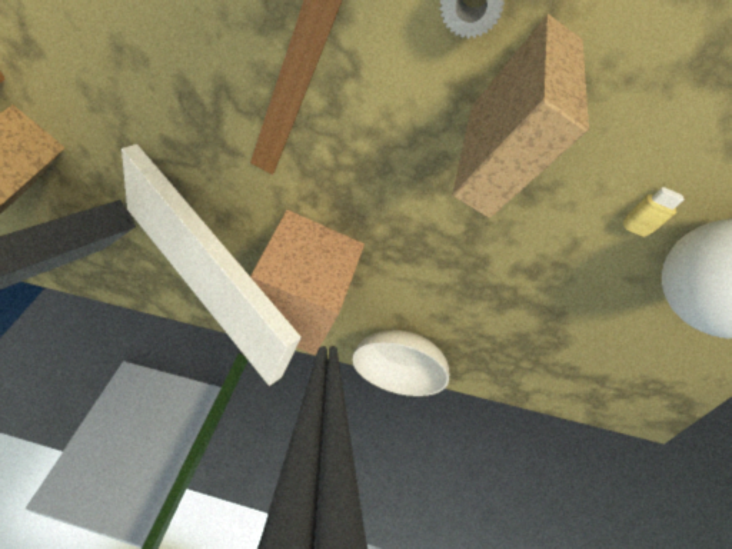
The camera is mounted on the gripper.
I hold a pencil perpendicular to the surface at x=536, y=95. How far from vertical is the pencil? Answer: 89°.
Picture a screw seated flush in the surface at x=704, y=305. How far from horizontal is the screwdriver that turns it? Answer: 52°.
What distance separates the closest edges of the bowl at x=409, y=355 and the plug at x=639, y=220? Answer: 17.7 cm.
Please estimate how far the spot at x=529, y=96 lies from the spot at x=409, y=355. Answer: 29.9 cm.
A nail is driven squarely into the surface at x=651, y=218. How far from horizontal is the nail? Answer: 89°.
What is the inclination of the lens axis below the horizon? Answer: 39°.
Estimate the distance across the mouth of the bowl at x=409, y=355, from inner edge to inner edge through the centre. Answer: 8.3 cm.
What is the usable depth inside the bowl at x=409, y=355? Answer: 2.2 cm.
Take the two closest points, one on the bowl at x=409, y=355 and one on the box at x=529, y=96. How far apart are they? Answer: 19.3 cm.
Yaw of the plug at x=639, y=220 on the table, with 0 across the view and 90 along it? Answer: 74°.
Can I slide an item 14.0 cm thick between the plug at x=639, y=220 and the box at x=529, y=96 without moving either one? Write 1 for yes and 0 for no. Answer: 0
